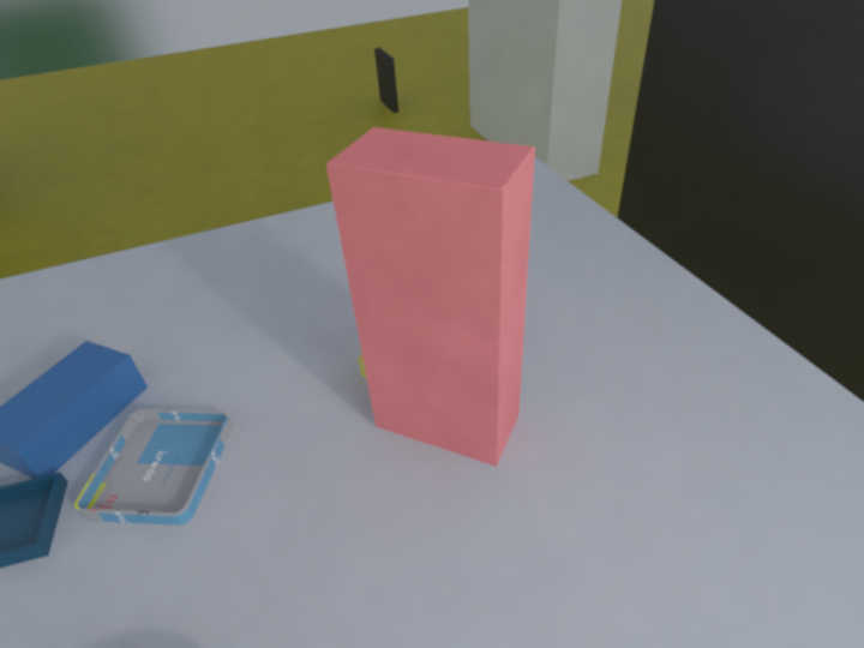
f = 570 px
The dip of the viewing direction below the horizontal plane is 40 deg.
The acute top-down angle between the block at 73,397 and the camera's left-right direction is 66 deg.
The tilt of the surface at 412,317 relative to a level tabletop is 90 deg.
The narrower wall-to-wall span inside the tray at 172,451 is 8.4 cm.
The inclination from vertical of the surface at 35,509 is 90 deg.
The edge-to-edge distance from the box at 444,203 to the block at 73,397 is 22.6 cm.
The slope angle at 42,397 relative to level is 0 deg.
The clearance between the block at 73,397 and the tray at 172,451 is 2.5 cm.
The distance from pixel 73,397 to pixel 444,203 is 36.3 cm.
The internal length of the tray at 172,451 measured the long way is 9.4 cm.
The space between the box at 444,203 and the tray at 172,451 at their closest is 12.4 cm.
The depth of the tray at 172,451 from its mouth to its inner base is 1.2 cm.
